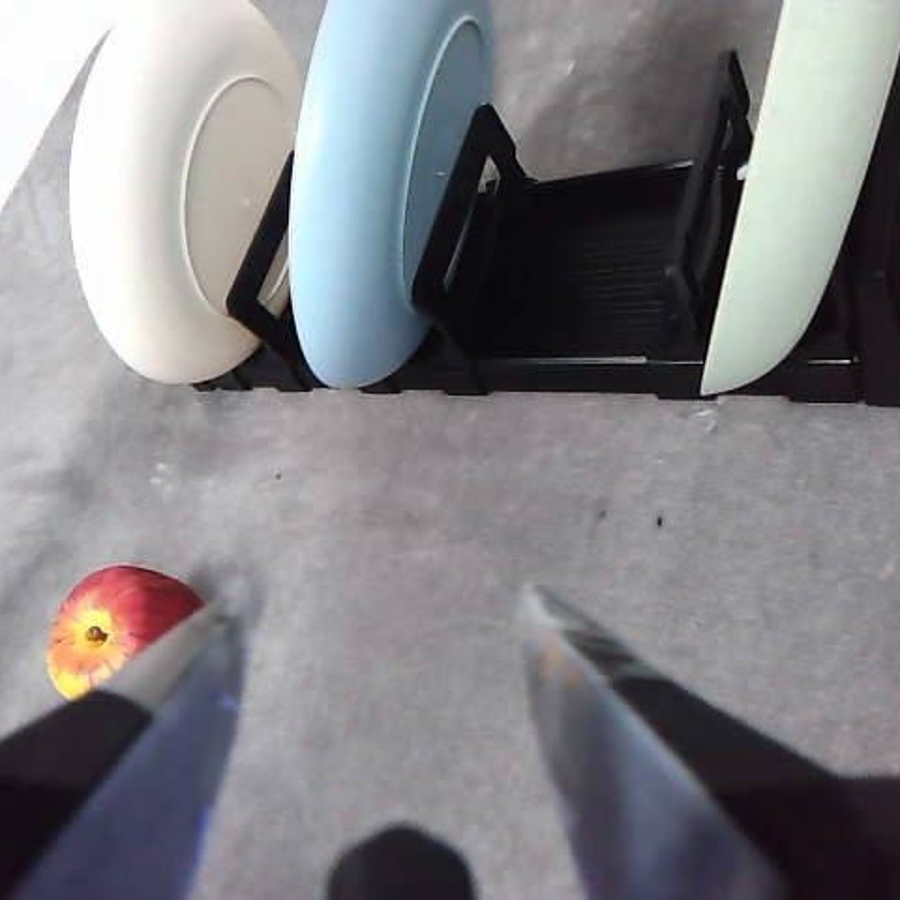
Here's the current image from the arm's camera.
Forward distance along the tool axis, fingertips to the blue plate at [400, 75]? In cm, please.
Moving straight along its axis, the tool tip reaches the level of the blue plate at [400, 75] after 19.4 centimetres.
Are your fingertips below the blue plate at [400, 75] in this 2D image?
Yes.
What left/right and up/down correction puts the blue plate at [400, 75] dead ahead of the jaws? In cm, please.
Lining up the fingers on the blue plate at [400, 75] means moving them 0.5 centimetres right and 8.6 centimetres up.
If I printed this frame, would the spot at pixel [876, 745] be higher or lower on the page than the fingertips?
In the frame, the spot at pixel [876, 745] appears lower than the fingertips.
